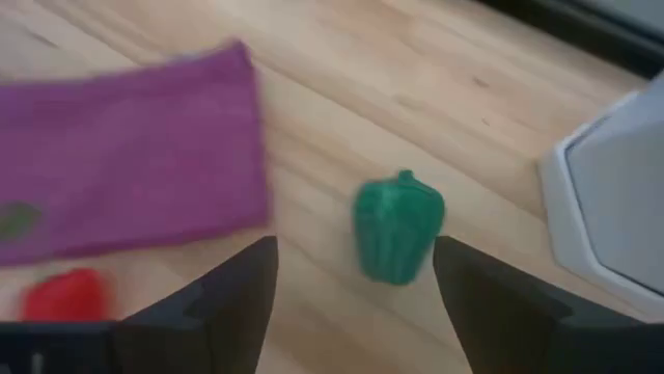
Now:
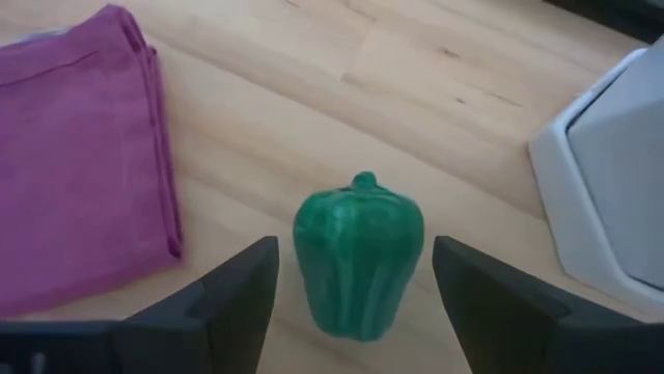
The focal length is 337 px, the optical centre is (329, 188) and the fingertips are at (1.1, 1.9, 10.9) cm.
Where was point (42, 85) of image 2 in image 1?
[182, 93]
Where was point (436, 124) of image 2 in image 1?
[465, 139]
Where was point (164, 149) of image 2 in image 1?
[260, 140]
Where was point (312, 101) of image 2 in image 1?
[369, 114]
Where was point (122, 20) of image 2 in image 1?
[242, 50]
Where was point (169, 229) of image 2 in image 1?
[263, 197]
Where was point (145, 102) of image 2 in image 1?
[251, 108]
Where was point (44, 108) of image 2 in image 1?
[183, 108]
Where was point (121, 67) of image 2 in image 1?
[239, 83]
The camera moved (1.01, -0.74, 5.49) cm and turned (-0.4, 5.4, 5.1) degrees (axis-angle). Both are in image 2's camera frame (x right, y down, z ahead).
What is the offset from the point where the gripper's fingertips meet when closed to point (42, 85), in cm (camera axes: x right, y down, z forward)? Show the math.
Match in image 1: (182, 93)
Lens distortion: small
Without the rotation = (182, 93) rotated by (0.4, -5.4, -5.1) degrees = (134, 101)
Shift in x = 134 − 42 = 92 px
Pixels from centre = 134 − 329 = -195 px
Depth = (focal length × move right − pixels from centre × move ahead) ÷ shift = (337 × 1.01 − (-195) × 5.49) ÷ 92 = (340.37 − (-1070.55)) ÷ 92 = 1410.92 ÷ 92 = 15.3 cm
Right of the camera ≈ -13.2 cm
Down from the camera ≈ -4.7 cm
From the fingertips = (right, down, depth) − fingertips = (-13.2, -4.7, 15.3) − (1.1, 1.9, 10.9) = (-14.3, -6.6, 4.4) cm
If I closed now, would that point be between the fingertips? no
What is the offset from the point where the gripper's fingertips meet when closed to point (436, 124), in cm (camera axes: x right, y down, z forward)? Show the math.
Match in image 1: (465, 139)
Lens distortion: small, but the point shifts too little to triangulate reliably
Depth by eye ≈ 17.1 cm
Right of the camera = (x − centre x) × depth ÷ focal length = (436 − 329) × 17.1 ÷ 337 = 5.4 cm
Down from the camera = (y − centre y) × depth ÷ focal length = (124 − 188) × 17.1 ÷ 337 = -3.2 cm
From the fingertips = (right, down, depth) − fingertips = (5.4, -3.2, 17.1) − (1.1, 1.9, 10.9) = (4.3, -5.1, 6.2) cm
If I closed now, would that point be between the fingertips? no
